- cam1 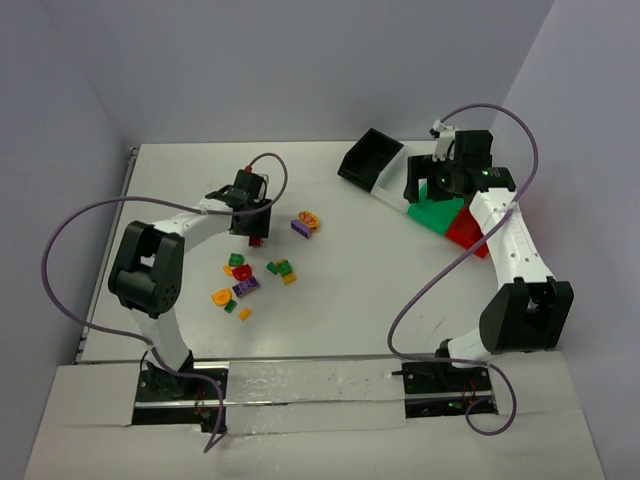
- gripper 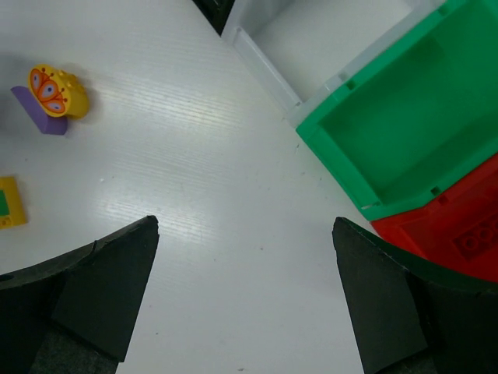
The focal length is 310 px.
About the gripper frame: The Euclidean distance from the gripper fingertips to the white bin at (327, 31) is 0.265 m.
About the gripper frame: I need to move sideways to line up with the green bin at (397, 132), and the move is 0.154 m right.
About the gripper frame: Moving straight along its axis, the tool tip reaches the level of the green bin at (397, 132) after 0.169 m.
